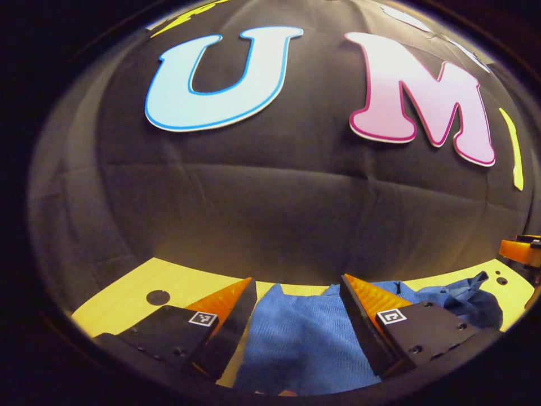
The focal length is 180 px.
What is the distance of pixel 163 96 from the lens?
269 mm

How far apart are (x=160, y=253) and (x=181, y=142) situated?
314mm

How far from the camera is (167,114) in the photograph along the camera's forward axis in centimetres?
28.1

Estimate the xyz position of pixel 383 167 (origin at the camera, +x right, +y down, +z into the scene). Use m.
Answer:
(0.190, -0.070, 0.258)

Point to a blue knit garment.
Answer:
[296,344]

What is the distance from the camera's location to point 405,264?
0.298 meters

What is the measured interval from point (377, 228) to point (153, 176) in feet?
1.576

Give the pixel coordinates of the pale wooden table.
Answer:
(122, 304)

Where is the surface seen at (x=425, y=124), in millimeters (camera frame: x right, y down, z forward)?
(278, -172, 208)

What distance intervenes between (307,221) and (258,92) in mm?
266

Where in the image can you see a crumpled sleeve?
(459, 299)

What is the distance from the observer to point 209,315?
2.86 inches

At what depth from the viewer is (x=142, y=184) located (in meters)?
0.351

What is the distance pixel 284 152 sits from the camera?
0.281 metres

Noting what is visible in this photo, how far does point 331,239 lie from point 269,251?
0.389 ft

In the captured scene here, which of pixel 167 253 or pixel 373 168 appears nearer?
pixel 373 168

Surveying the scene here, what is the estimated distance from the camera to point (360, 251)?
301 millimetres

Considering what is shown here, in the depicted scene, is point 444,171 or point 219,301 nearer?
point 219,301

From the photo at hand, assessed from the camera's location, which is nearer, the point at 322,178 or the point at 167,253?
the point at 322,178

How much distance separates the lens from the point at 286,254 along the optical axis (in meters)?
0.326
